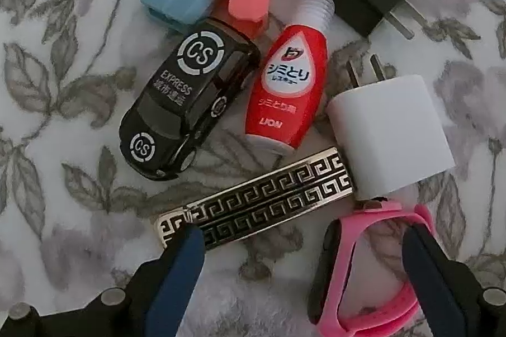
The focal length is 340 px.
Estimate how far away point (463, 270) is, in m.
0.081
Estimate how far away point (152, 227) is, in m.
0.130
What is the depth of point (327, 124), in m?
0.146
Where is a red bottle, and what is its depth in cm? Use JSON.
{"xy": [288, 90], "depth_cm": 12.8}
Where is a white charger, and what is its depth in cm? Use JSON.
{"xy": [387, 125], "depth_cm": 12.4}
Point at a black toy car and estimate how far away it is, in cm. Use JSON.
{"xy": [197, 82], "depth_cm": 11.8}
